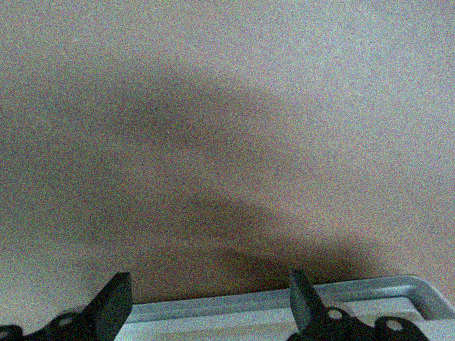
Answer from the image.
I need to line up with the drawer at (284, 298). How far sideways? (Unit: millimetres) Right 50 millimeters
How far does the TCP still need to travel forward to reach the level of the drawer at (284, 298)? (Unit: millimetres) 34 millimeters
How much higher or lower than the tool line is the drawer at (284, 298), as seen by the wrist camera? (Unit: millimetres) Down 32 millimeters
